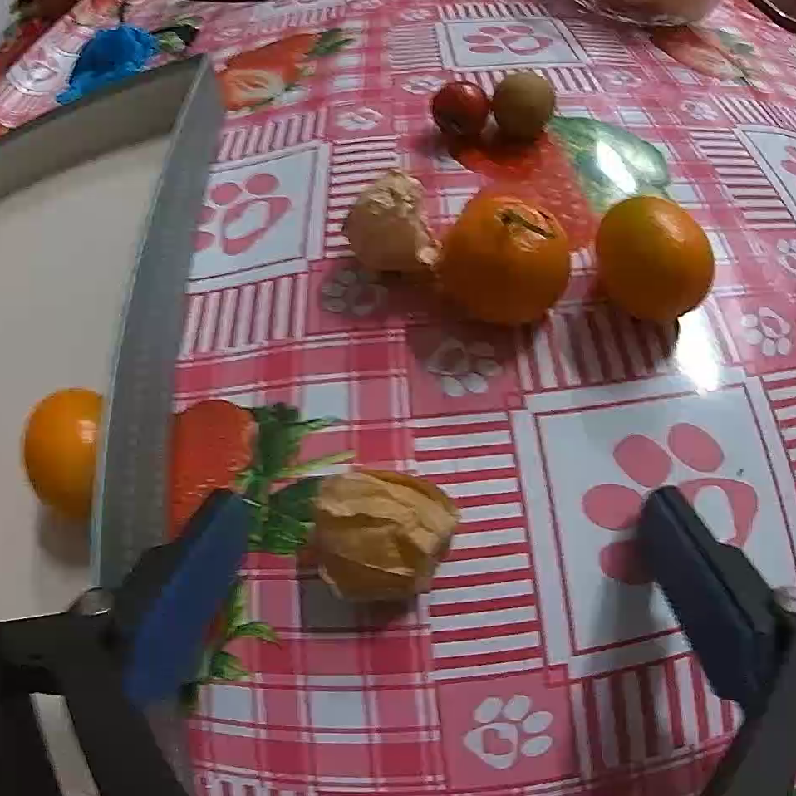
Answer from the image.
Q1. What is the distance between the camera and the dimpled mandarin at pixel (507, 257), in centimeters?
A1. 12 cm.

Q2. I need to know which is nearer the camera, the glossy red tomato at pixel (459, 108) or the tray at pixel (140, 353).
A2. The tray.

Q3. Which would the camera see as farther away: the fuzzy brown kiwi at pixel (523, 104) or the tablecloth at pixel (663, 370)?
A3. The fuzzy brown kiwi.

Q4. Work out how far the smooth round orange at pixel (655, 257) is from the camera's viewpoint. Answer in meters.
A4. 0.12 m.

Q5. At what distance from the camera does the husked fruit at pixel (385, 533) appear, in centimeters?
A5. 9 cm.

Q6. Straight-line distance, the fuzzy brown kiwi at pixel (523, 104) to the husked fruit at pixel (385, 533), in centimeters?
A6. 16 cm.

